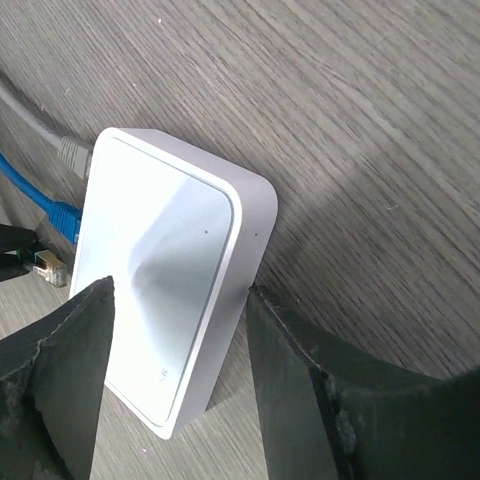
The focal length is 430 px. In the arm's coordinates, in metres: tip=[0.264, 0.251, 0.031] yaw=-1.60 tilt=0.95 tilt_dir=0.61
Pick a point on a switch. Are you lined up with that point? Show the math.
Switch: pixel (168, 271)
Spot straight below the gripper: (175, 290)
Offset right in the image: about 0.000 m
Offset up in the image: about 0.007 m
Image right, in the arm's axes = (cos(yaw), sin(yaw)) = (cos(-1.60), sin(-1.60)) = (-0.029, -1.000)
Image up, in the arm's axes = (-sin(yaw), cos(yaw)) = (1.000, -0.029)
Move = offset right * image right + offset up * image up = 0.000 * (-0.029, -1.000) + 0.007 * (1.000, -0.029) = (0.007, 0.000) m
Target = tip + move = (0.264, 0.251) + (0.007, 0.000) = (0.271, 0.251) m
Distance to move = sqrt(0.007^2 + 0.000^2) = 0.007 m
Lined up (within 0.02 m)? 0.007 < 0.02, so yes
